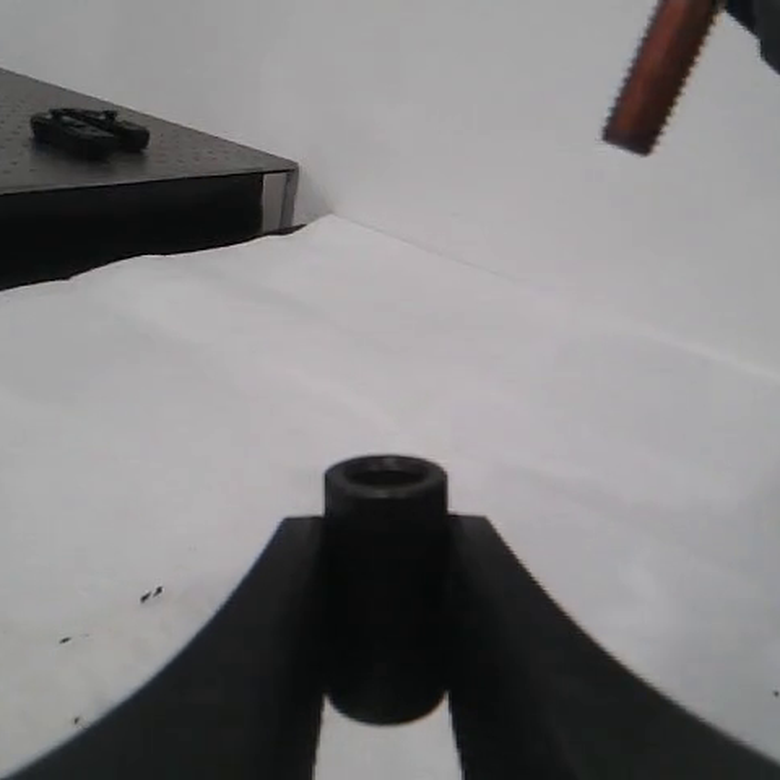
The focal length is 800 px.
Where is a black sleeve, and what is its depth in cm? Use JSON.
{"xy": [385, 600], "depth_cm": 10.5}
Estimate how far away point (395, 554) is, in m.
0.104
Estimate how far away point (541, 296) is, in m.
0.806
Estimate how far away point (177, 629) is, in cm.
31.2
